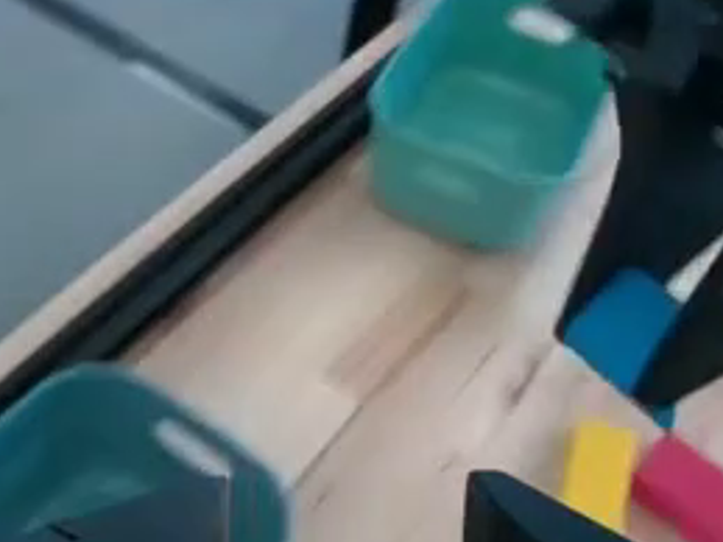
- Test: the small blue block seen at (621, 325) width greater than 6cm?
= no
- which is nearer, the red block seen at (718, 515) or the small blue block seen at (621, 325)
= small blue block
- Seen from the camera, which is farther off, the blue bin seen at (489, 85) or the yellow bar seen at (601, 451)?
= blue bin
